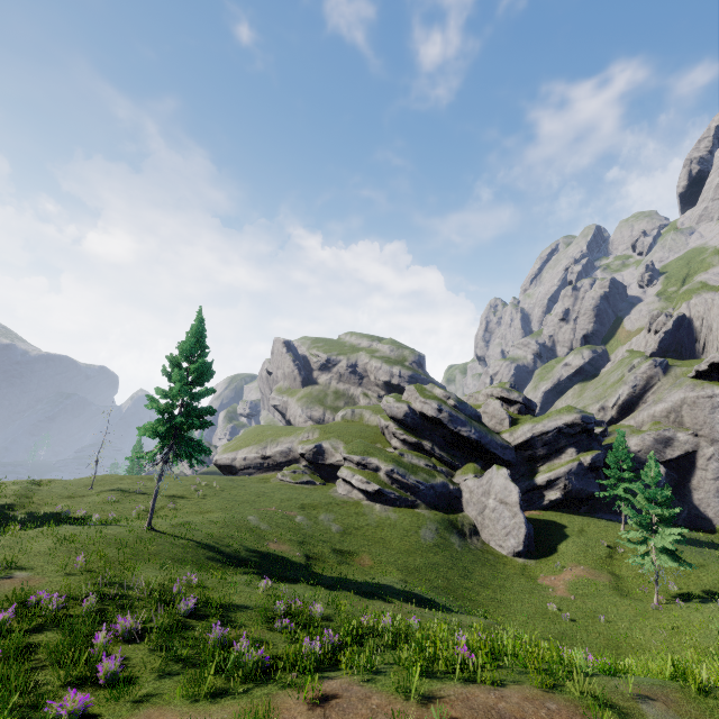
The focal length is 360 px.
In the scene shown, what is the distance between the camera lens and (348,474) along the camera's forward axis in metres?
43.4

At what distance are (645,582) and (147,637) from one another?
127ft

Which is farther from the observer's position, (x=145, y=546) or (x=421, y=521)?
(x=421, y=521)

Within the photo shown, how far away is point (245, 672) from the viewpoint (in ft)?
32.6

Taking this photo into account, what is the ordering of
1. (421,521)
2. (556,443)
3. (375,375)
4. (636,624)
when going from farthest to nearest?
(375,375)
(556,443)
(421,521)
(636,624)

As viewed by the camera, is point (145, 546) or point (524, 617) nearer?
point (145, 546)

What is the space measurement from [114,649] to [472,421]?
4389 cm

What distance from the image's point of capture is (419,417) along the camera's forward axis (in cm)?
4928

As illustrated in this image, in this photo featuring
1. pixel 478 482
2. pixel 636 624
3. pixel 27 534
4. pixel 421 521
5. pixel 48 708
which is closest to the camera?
pixel 48 708

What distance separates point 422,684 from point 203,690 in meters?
5.54

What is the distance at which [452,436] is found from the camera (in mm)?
47969

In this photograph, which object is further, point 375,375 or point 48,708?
point 375,375

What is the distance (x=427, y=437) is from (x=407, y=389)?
24.4 feet

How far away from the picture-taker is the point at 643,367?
206 feet

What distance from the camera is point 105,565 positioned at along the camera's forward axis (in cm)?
1608

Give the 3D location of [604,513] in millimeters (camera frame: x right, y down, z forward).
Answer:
(33415, 21028, 48938)

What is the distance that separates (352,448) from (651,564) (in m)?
30.2

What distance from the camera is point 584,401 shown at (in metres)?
64.9

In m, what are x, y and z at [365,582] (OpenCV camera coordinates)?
(0.42, 15.18, 24.47)

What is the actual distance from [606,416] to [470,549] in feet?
129

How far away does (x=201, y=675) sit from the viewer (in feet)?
29.0

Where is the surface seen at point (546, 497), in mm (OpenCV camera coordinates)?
(23447, 17250, 45062)

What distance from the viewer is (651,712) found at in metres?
8.74
